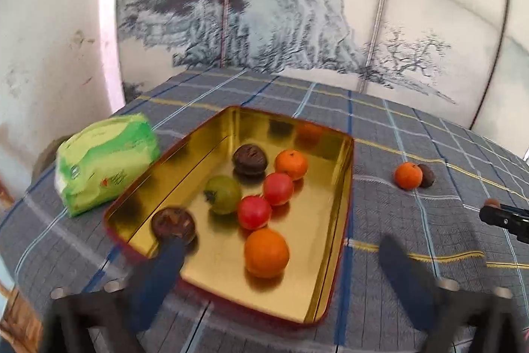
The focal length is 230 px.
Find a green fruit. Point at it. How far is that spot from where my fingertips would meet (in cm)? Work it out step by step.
Where the fingertips would meet: pixel (281, 229), depth ≈ 13.1 cm
Green fruit: pixel (221, 191), depth ≈ 20.5 cm
Ahead = object depth − fingertip depth = 20.5 − 13.1 = 7.4 cm
Right of the fingertips ≈ -5.4 cm
Down from the fingertips ≈ -1.5 cm
Straight-line distance = √(ahead² + right² + down²) = √(7.4² + (-5.4)² + (-1.5)²) = 9.3 cm
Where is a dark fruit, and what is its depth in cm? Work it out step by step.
Location: (250, 160)
Edge pixels: (232, 159), (267, 159)
Span in the image = 267 − 232 = 35 px
Actual span ≈ 4.0 cm
Distance = focal length × actual span / span in the image = 230 × 4.0 / 35 = 26.3 cm
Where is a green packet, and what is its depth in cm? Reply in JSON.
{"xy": [107, 155], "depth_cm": 18.8}
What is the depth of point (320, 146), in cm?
29.7
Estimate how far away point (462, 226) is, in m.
0.240
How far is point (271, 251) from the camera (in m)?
0.161
